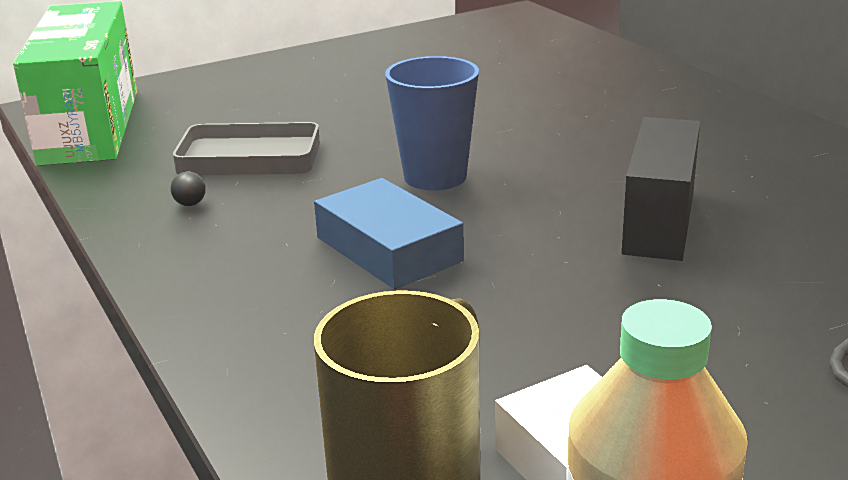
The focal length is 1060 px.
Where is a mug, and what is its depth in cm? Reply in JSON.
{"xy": [401, 409], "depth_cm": 44.2}
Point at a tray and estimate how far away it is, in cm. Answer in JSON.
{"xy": [248, 148], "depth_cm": 88.9}
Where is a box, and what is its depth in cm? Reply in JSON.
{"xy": [77, 83], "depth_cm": 85.1}
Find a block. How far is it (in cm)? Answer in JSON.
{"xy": [389, 232], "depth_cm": 69.1}
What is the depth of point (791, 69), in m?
1.128
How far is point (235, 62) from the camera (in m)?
1.096
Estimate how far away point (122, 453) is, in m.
1.468
